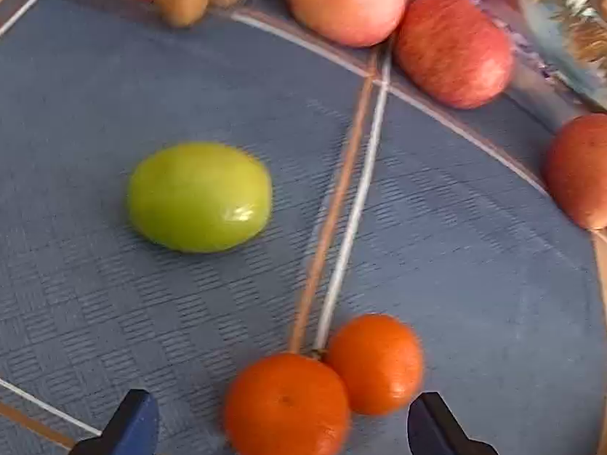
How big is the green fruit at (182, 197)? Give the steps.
True span ≈ 5.2 cm
Opposite edges: (125, 197), (272, 197)
Span in pixels = 272 − 125 = 147 px
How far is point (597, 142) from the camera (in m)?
0.228
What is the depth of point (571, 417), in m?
0.200
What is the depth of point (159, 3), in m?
0.195
